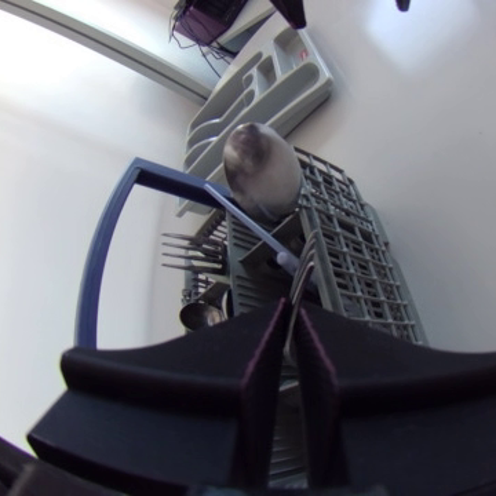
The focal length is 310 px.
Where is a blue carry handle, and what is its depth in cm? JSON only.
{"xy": [102, 262], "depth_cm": 14.1}
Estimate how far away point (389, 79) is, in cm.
33.0
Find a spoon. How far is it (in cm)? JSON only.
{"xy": [262, 166], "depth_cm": 14.0}
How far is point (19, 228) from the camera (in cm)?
52.1
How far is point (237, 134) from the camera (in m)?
0.14
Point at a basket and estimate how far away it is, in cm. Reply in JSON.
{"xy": [374, 262], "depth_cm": 19.9}
